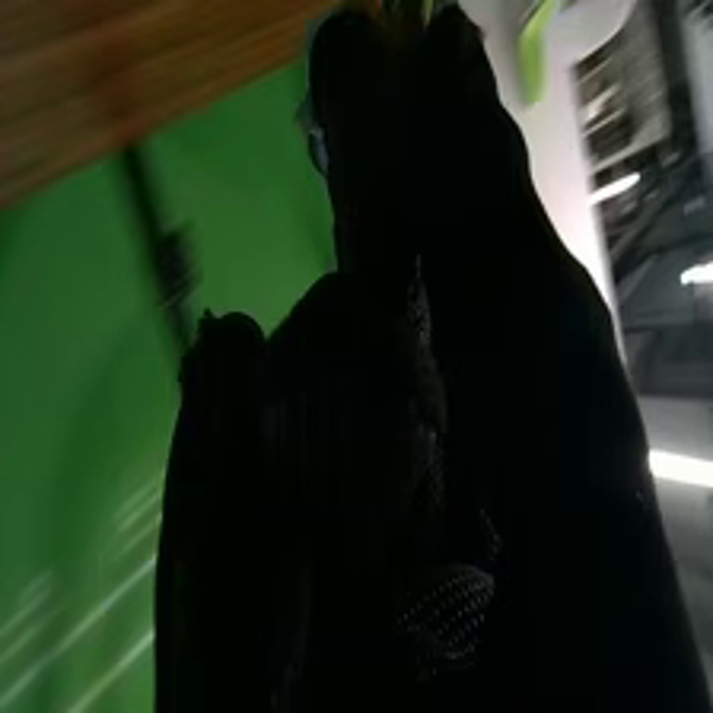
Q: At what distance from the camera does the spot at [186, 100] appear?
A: Roughly 268 mm from the viewpoint.
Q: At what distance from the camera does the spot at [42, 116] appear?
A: Roughly 204 mm from the viewpoint.
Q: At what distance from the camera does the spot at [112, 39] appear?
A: Roughly 189 mm from the viewpoint.
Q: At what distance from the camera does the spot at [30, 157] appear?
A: Roughly 225 mm from the viewpoint.
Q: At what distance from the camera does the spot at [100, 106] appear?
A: Roughly 221 mm from the viewpoint.
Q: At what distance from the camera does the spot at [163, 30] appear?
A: Roughly 205 mm from the viewpoint.
